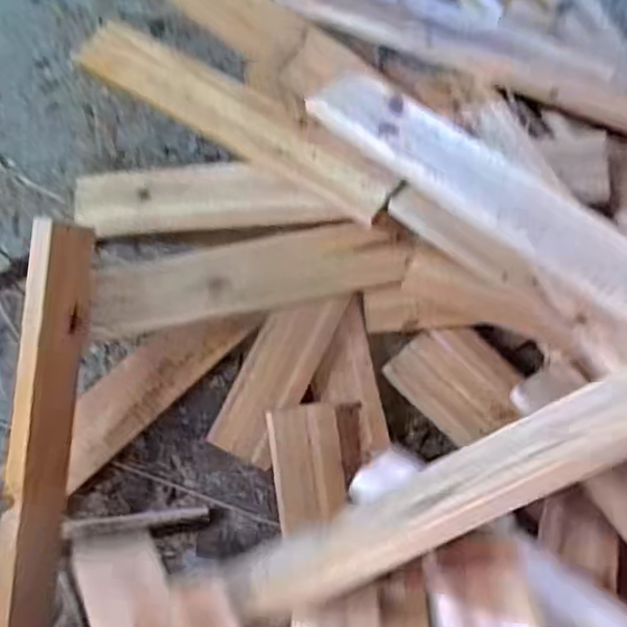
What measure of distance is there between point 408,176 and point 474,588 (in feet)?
1.091

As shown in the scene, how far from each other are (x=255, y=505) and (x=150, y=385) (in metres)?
0.156

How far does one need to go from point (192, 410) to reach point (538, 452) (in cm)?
35.4

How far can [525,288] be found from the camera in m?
0.580

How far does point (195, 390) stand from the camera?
69.2 centimetres

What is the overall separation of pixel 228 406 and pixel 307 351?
0.293 feet

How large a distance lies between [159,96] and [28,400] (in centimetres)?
32.8

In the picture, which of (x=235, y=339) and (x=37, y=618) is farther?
(x=235, y=339)

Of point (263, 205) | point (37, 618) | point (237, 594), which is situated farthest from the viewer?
point (263, 205)

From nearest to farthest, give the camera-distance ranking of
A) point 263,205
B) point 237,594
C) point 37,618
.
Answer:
point 237,594 → point 37,618 → point 263,205

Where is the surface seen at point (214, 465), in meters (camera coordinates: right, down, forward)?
(-0.098, 0.149, 0.683)

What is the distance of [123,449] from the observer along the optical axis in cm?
66.8

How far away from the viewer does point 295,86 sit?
0.703 m

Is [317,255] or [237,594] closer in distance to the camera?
[237,594]

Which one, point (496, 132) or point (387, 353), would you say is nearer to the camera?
point (496, 132)

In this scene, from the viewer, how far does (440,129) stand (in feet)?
1.993

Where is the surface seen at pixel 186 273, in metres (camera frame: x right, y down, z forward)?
(-0.116, -0.037, 0.637)

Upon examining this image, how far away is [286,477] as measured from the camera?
2.004 feet

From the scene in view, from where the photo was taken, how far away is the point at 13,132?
0.722 m

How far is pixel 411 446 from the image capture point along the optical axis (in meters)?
0.700

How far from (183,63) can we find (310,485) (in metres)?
0.425

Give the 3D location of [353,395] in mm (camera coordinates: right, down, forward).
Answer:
(38, 78, 669)

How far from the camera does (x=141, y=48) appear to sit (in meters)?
0.706
